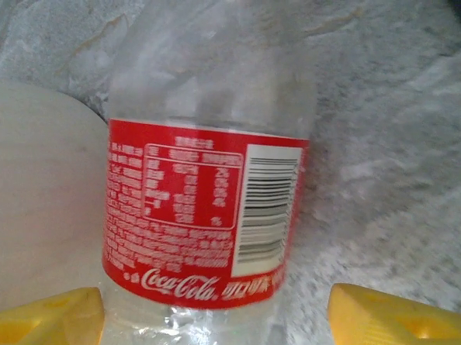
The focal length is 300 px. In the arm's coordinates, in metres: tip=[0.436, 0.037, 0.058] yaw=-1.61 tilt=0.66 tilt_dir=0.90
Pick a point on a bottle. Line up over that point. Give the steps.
Bottle: pixel (174, 306)
Spot straight below the gripper: (217, 301)
Offset right in the picture ≈ -0.003 m
Offset up in the picture ≈ 0.004 m
Picture right, in the arm's axes = (cos(yaw), sin(yaw)) = (cos(-1.61), sin(-1.61)) = (-0.039, -0.999)
Picture up, in the arm's axes = (-sin(yaw), cos(yaw)) = (0.999, -0.039)
Move = offset right · picture right + offset up · picture up = -0.003 · (-0.039, -0.999) + 0.004 · (0.999, -0.039) = (0.004, 0.003) m
Target = tip + move = (0.436, 0.037) + (0.004, 0.003) = (0.440, 0.040) m
Length of the move = √(0.004² + 0.003²) = 0.005 m
Lined up before moving (within 0.02 m)? 0.005 < 0.02, so yes
